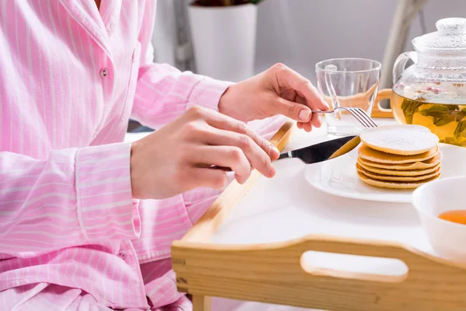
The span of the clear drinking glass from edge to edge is three inches.
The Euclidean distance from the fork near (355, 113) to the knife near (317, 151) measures six inches.
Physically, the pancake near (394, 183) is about three inches in length.
